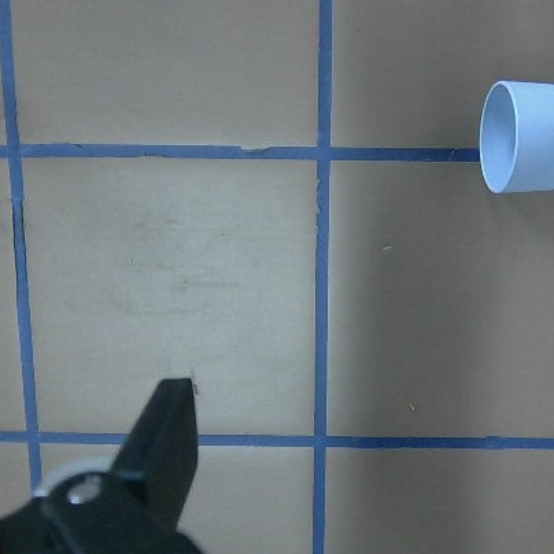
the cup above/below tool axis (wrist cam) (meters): up: 0.05
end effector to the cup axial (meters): 0.27
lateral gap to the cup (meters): right: 0.12
